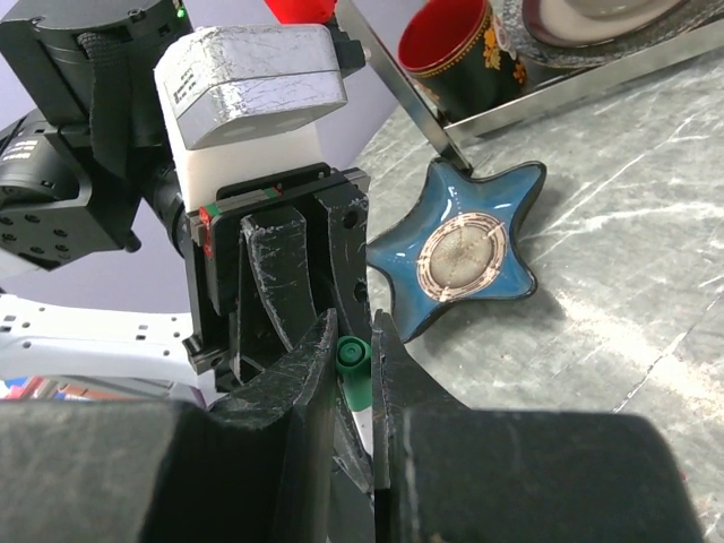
Depth comparison of the surface at 348,358 and the surface at 408,183: the farther is the surface at 408,183.
The surface at 640,164 appears at a camera distance of 39.7 centimetres.
For the surface at 80,72 versus the surface at 445,172, the deeper object is the surface at 445,172.
The camera sees the surface at 28,197 at a depth of 21.1 centimetres.
The surface at 28,197 lies at a distance from the surface at 348,358 of about 18.6 centimetres.
